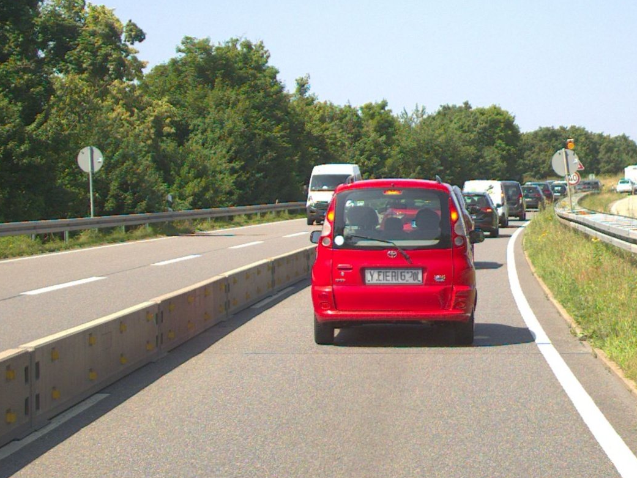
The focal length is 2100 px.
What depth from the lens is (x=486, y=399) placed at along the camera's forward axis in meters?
15.5

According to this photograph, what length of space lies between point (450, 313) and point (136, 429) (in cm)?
714

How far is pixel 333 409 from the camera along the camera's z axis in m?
14.8

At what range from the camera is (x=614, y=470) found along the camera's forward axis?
1151cm

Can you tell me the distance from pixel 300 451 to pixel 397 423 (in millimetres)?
1747

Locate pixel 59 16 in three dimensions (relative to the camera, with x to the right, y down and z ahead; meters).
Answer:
(-8.18, -6.96, 66.57)

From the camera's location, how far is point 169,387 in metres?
16.5

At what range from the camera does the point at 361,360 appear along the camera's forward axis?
18935 mm

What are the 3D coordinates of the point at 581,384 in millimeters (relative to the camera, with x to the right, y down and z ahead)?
(2096, 1150, 16651)

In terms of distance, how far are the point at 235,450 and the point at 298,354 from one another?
745 cm

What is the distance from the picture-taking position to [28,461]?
472 inches

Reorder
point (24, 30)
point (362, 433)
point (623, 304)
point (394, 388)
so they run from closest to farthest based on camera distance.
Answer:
1. point (362, 433)
2. point (394, 388)
3. point (623, 304)
4. point (24, 30)

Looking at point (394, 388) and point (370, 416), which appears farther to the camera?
point (394, 388)

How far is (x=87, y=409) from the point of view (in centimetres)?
1468

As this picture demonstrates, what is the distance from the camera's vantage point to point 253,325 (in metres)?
23.7

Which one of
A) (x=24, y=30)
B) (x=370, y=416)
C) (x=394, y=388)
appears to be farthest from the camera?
(x=24, y=30)

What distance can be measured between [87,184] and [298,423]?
5534cm

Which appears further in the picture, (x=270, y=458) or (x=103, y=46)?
(x=103, y=46)

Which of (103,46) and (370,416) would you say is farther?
(103,46)

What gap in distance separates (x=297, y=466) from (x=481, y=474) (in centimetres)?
106

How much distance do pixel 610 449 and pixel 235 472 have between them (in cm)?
241

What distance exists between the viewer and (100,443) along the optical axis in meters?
12.8

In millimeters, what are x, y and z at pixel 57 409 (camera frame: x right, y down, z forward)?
(-1685, 1096, 13658)
